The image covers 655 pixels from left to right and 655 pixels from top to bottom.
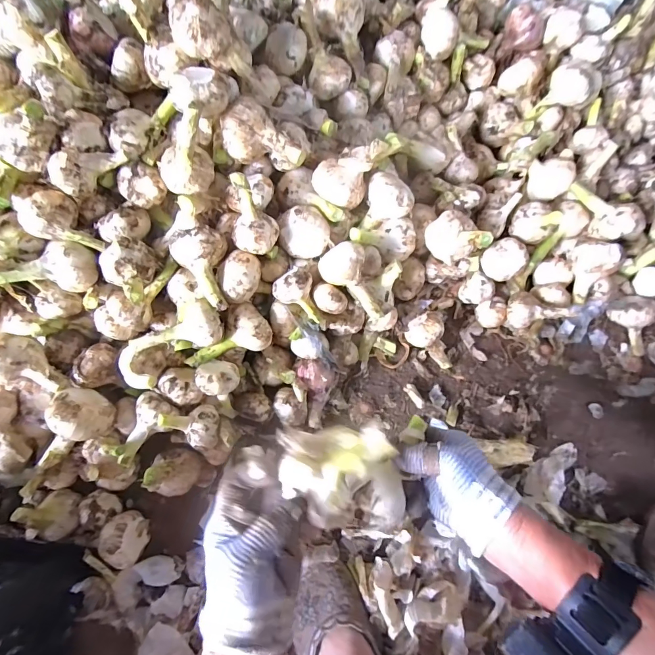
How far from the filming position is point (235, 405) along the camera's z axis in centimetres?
49.9

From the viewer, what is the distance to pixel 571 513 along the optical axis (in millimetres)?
478

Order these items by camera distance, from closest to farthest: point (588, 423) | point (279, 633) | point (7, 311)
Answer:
point (279, 633)
point (7, 311)
point (588, 423)

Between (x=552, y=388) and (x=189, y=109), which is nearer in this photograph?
(x=189, y=109)

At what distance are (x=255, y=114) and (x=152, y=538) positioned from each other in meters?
0.52

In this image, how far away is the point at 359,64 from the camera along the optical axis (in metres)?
0.49

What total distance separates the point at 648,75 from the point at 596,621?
2.480 feet

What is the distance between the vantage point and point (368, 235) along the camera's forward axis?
45.8 centimetres

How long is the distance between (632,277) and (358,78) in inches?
19.14

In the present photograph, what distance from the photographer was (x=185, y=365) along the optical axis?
482 millimetres

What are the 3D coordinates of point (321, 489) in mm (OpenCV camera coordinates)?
(-5, 123, 281)

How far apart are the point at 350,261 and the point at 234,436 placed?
0.807 feet

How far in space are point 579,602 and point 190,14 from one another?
588 mm

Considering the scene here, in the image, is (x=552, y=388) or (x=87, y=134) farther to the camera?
(x=552, y=388)

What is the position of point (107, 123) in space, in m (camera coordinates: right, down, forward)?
(-0.238, -0.220, 0.402)

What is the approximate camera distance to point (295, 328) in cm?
46.8

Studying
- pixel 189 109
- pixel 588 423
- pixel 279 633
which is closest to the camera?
pixel 279 633

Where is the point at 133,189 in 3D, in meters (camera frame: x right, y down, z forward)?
(-0.219, -0.156, 0.419)

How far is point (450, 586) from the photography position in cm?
41.7

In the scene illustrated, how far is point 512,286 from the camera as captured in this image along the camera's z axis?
21.03 inches

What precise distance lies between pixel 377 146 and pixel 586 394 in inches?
17.21

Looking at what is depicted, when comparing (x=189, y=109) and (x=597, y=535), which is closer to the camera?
(x=189, y=109)

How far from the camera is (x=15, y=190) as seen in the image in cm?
40.7
